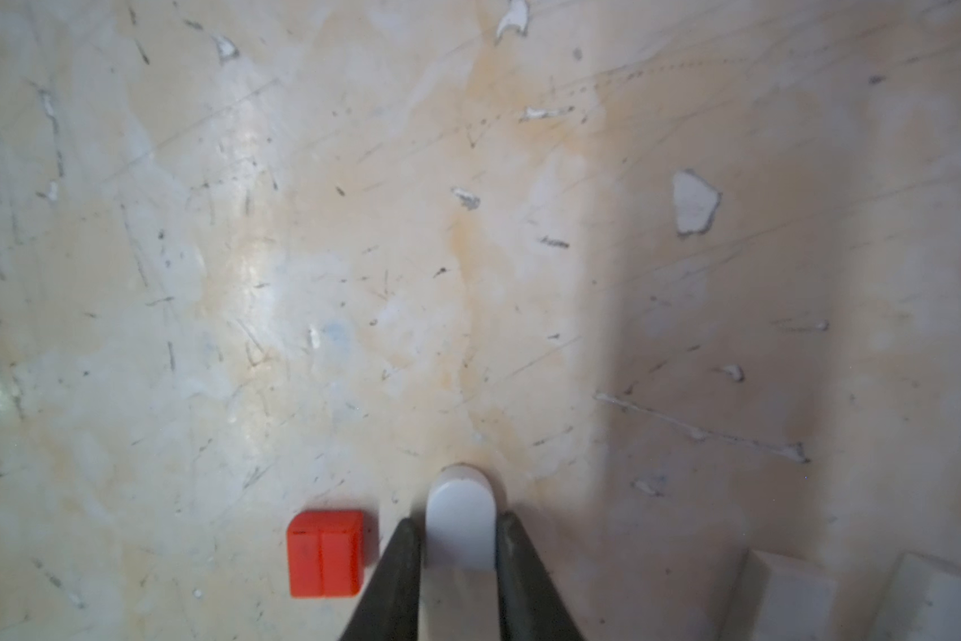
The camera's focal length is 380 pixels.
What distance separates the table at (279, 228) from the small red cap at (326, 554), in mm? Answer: 72 millimetres
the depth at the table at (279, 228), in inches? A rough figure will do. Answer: 3 inches
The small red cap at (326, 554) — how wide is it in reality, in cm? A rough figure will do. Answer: 2 centimetres
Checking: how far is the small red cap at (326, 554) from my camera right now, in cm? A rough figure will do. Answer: 9 centimetres
